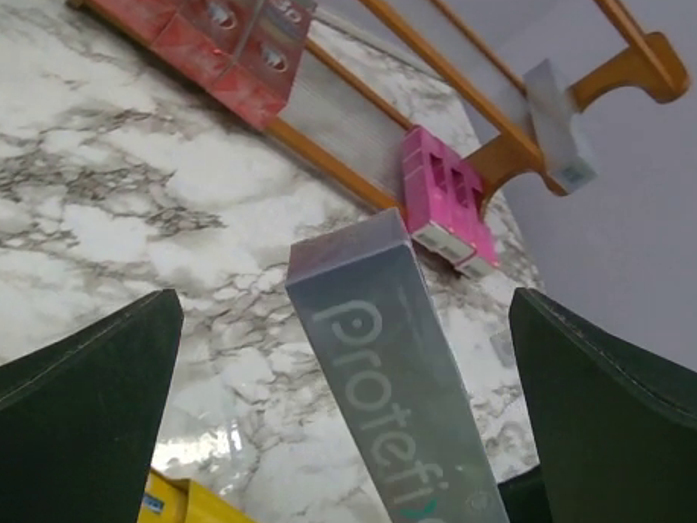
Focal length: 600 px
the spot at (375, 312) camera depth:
200 millimeters
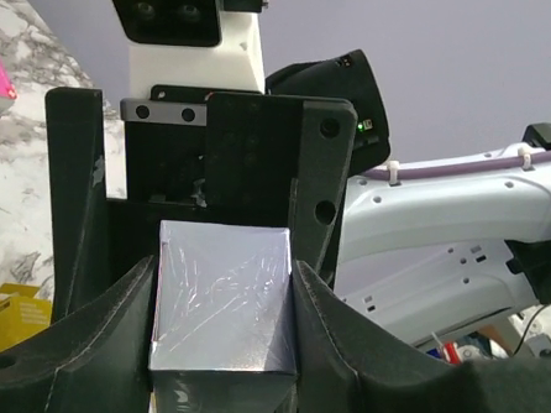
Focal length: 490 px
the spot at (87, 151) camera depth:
185 millimeters
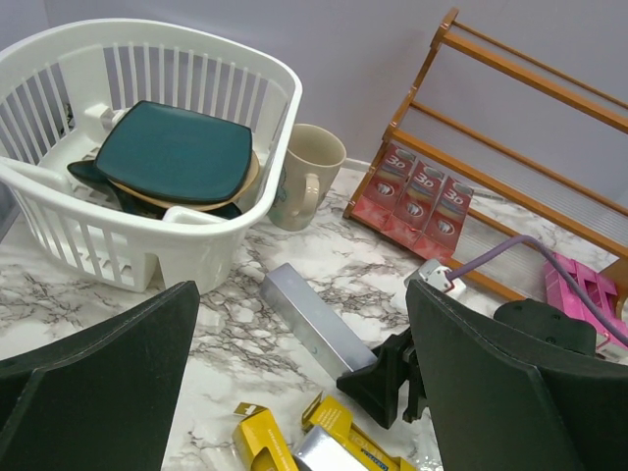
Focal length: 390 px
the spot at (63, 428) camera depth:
70 millimeters
